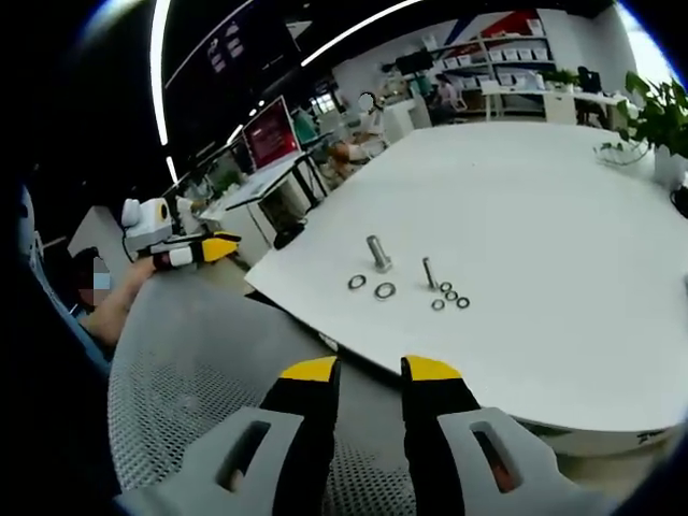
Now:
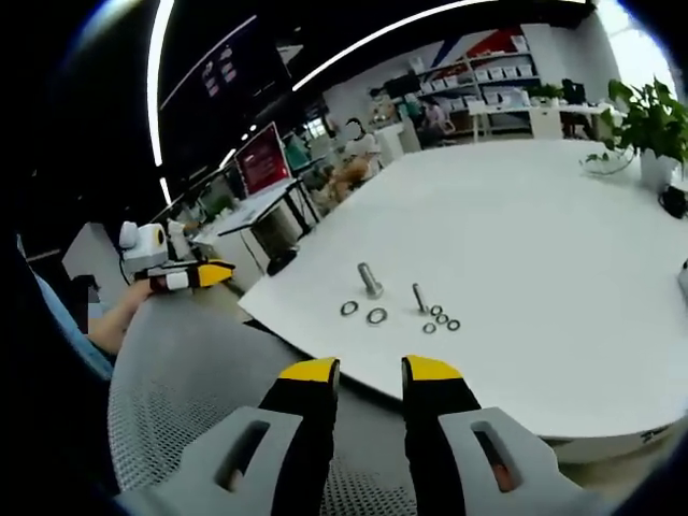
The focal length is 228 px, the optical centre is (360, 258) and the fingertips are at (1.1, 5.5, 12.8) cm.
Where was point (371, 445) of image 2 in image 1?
[373, 425]
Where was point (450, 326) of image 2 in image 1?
[459, 303]
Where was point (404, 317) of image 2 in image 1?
[413, 292]
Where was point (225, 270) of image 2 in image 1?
[230, 243]
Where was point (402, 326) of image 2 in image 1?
[410, 301]
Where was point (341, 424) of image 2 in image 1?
[344, 409]
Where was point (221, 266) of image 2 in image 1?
[227, 238]
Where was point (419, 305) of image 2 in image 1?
[429, 281]
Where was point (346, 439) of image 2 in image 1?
[349, 420]
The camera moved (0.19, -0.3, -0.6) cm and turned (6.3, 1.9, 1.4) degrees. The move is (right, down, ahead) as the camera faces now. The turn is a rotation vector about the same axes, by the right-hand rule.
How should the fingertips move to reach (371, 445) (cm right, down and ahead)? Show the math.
Match in image 1: (373, 425)
Lens distortion: too large to triangulate
Estimated depth ~ 19.5 cm
Right of the camera ~ 1.3 cm
Down from the camera ~ 21.4 cm
Offset = (right, down, depth) - fingertips = (1.3, 21.4, 19.5) - (1.1, 5.5, 12.8) = (0.2, 15.9, 6.7) cm
Between the fingers? no
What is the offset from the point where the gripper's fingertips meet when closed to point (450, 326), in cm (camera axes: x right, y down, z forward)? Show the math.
Match in image 1: (459, 303)
Lens distortion: small
Without the rotation = (459, 303) rotated by (-6.3, -1.9, -1.4) degrees = (454, 326)
Shift in x = 454 - 450 = 4 px, too small to triangulate
Estimated depth ~ 29.4 cm
Right of the camera ~ 12.7 cm
Down from the camera ~ 9.6 cm
Offset = (right, down, depth) - fingertips = (12.7, 9.6, 29.4) - (1.1, 5.5, 12.8) = (11.6, 4.1, 16.6) cm
Between the fingers? no
